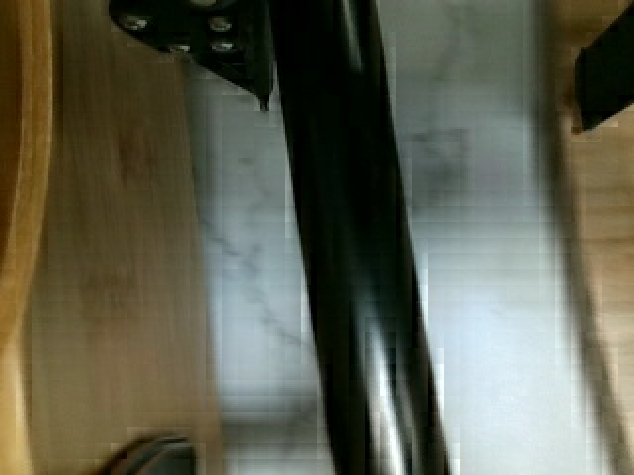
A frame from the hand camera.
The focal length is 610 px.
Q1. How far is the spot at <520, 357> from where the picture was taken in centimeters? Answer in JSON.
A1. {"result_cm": 19.3}

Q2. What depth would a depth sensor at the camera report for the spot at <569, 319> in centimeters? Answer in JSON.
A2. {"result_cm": 19.2}

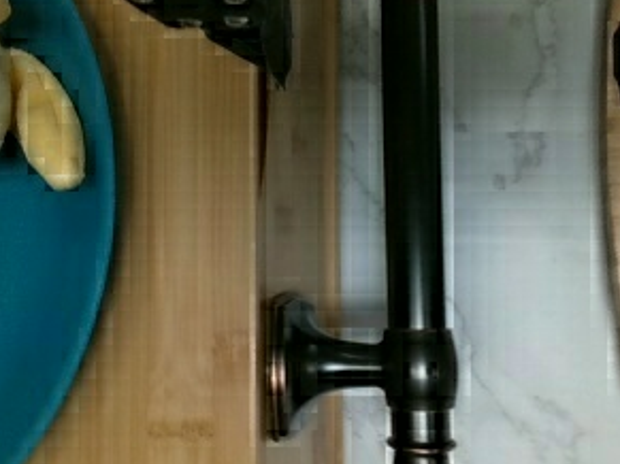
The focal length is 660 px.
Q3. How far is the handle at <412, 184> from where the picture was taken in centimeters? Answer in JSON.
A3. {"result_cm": 24.0}

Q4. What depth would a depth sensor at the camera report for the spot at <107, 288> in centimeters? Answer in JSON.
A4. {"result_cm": 22.2}

